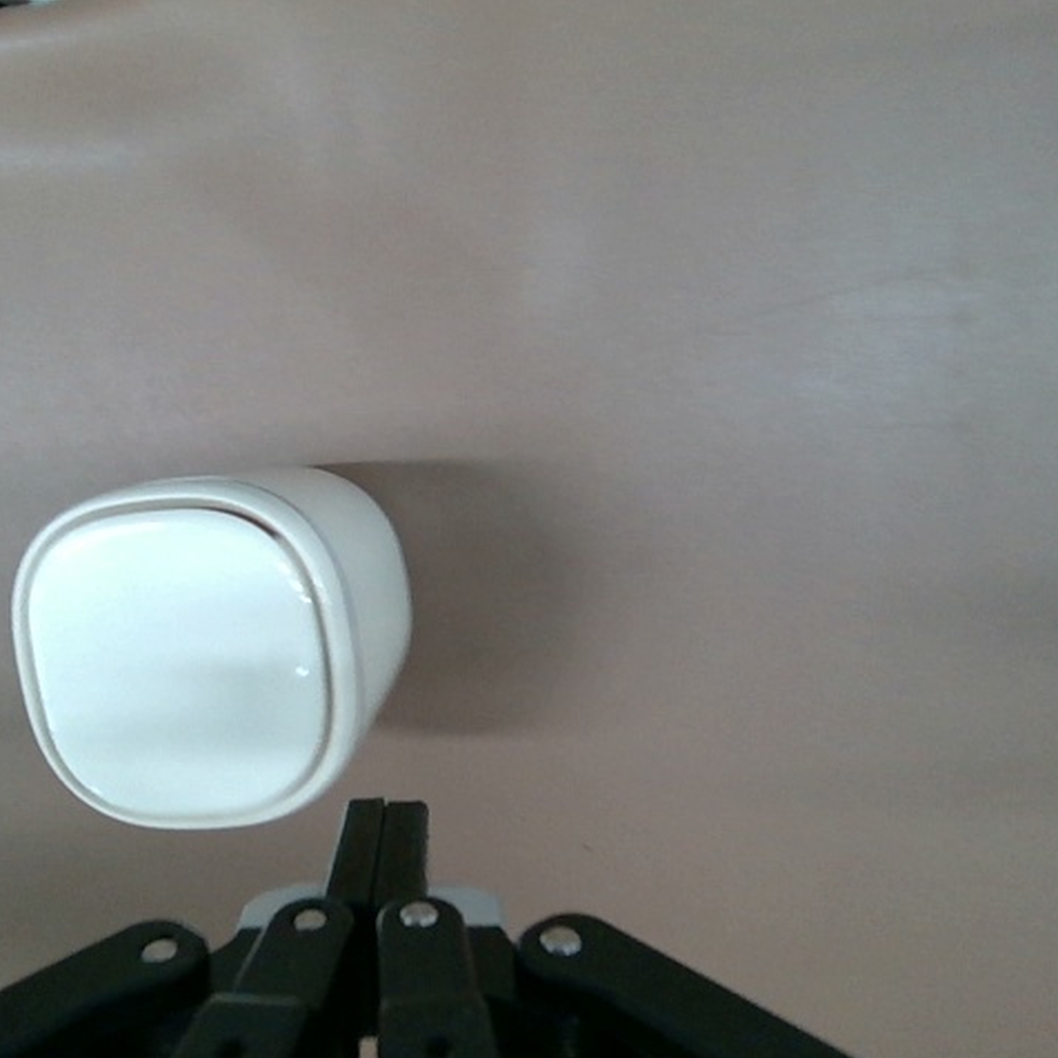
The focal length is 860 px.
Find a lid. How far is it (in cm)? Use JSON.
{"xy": [167, 625], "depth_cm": 31.2}
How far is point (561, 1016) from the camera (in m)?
0.097
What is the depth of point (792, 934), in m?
0.434
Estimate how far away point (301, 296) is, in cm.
42.6
